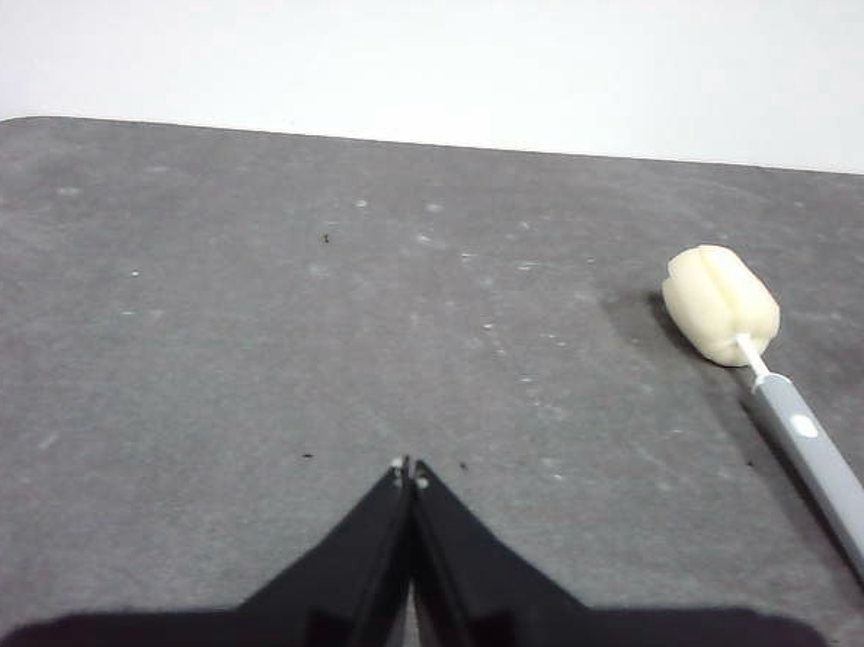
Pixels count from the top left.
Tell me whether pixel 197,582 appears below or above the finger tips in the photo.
below
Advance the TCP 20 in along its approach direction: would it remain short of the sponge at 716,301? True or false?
false
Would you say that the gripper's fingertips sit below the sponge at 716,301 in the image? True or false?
true
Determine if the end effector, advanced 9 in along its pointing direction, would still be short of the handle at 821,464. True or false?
false
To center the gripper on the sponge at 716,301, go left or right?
right
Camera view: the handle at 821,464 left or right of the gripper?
right
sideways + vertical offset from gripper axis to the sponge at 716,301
right 7.2 in, then down 1.5 in
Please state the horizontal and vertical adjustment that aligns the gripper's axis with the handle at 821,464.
right 7.5 in, then down 3.4 in
